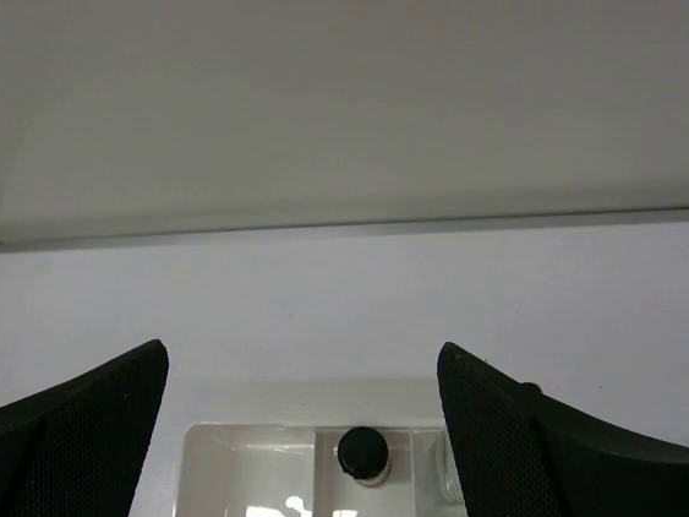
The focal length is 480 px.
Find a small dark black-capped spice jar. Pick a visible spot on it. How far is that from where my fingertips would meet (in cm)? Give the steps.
Where the fingertips would meet: pixel (300, 352), depth ≈ 14.9 cm
Small dark black-capped spice jar: pixel (364, 453), depth ≈ 38.4 cm
Forward = object depth − fingertip depth = 38.4 − 14.9 = 23.5 cm
Right of the fingertips ≈ 4.2 cm
Down from the fingertips ≈ 11.1 cm
Distance = √(forward² + right² + down²) = √(23.5² + 4.2² + 11.1²) = 26.3 cm
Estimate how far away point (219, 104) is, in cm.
43.2
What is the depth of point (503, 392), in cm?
10.1
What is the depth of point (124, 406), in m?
0.118
